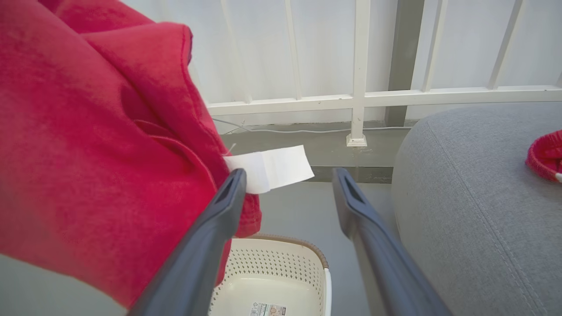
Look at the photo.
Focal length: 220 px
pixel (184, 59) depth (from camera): 10.0cm
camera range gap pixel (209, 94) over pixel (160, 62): 97.4cm
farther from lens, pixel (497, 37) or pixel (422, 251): Pixel (497, 37)
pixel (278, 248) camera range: 46.0cm
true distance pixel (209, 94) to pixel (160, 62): 105.6cm
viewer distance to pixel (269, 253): 47.4cm
